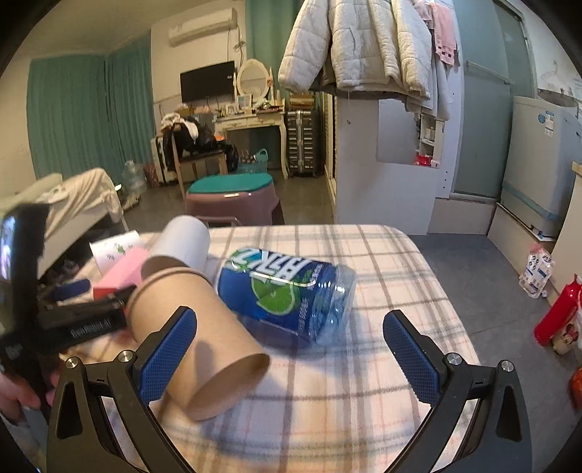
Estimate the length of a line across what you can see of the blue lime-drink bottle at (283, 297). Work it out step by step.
Real size ≈ 5.9 cm
Edges: (277, 326), (293, 256)
Size in the image = √((293 − 277)² + (326 − 256)²) = 72 px
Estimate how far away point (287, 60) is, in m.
0.63
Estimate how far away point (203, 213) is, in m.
0.70
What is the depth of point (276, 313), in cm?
16.7
